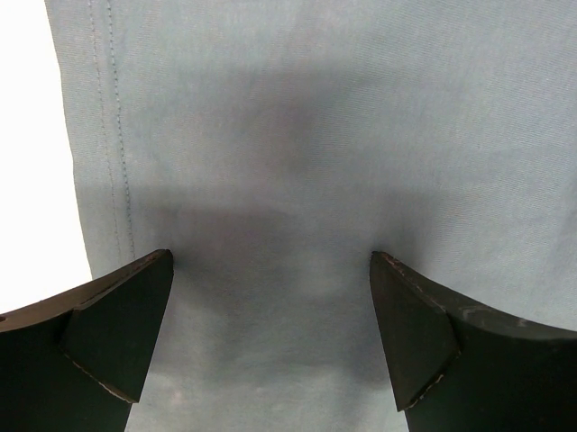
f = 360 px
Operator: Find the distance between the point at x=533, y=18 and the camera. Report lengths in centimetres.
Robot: Approximately 12 centimetres.
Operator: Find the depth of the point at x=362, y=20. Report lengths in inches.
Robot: Approximately 5 inches.
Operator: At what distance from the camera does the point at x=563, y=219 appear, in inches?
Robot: Approximately 5 inches.
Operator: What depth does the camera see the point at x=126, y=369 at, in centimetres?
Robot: Approximately 11 centimetres.
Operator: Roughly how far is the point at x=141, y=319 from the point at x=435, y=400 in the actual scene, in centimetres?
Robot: Approximately 9 centimetres.
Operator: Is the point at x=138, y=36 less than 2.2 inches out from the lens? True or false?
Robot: False.
